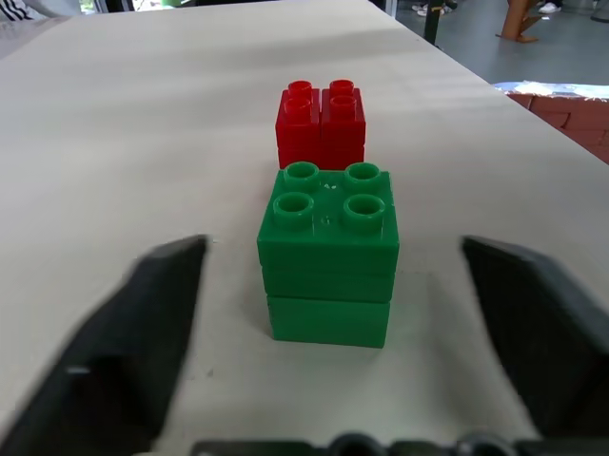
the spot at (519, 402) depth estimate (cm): 8.3
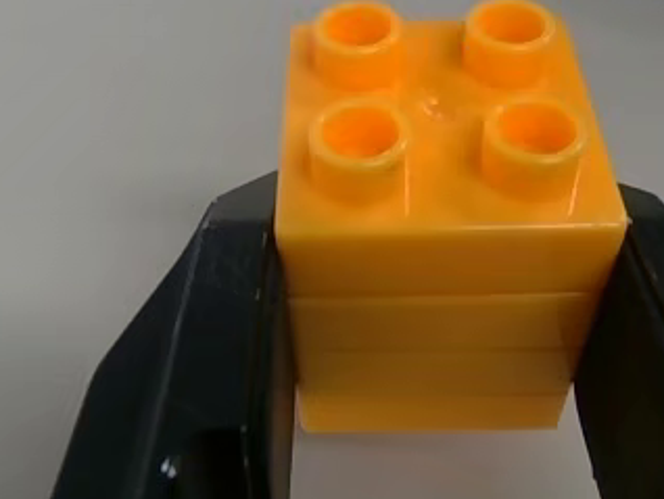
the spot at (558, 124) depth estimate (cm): 7.5
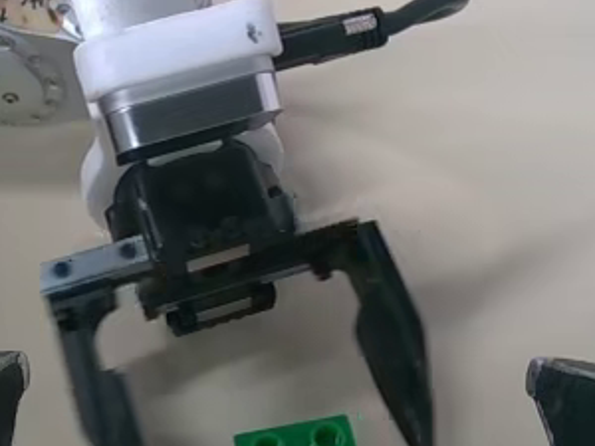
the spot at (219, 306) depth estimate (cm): 23.6
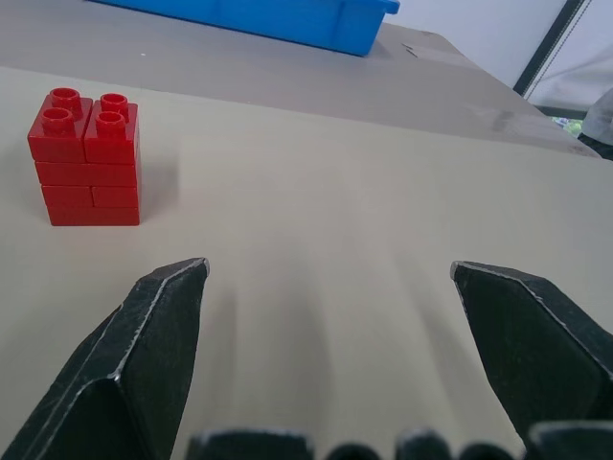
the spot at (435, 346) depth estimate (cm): 13.7
